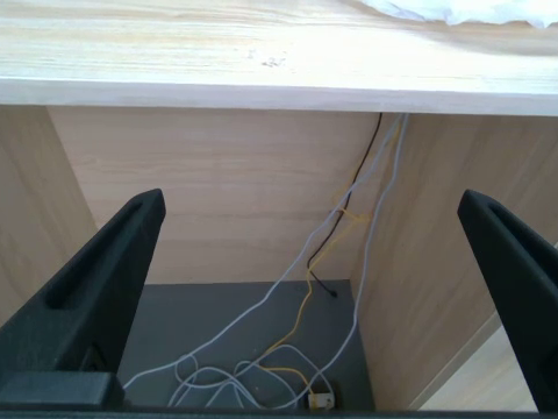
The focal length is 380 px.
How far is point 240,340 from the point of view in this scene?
1118 millimetres

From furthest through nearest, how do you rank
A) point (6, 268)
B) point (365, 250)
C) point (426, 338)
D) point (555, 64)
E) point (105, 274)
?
point (365, 250) → point (426, 338) → point (6, 268) → point (555, 64) → point (105, 274)

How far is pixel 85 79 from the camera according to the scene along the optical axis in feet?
0.831

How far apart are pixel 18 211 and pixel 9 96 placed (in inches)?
20.01

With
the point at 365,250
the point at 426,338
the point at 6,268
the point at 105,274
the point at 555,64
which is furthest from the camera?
the point at 365,250

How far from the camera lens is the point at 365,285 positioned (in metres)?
1.100

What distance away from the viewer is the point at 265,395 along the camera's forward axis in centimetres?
103.3

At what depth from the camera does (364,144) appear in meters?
0.874

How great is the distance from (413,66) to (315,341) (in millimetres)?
993

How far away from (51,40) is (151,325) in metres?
0.987

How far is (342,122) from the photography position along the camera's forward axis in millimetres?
829

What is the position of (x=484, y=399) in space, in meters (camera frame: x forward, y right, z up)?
(0.769, 0.419, -0.389)

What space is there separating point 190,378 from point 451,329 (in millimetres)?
711

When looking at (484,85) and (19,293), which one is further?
(19,293)

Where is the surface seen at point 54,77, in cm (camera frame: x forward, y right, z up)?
(25.4, -14.6, 8.6)

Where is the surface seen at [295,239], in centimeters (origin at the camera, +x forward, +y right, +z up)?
(109.9, 4.8, -8.6)

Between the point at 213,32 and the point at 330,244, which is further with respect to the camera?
the point at 330,244

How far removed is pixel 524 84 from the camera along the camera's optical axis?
0.271 meters

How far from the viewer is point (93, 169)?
0.880 metres

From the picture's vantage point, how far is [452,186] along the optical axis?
65.2cm

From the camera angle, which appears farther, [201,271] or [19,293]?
[201,271]

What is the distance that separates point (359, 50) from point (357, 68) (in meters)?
0.022

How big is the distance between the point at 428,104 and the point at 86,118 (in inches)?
28.38
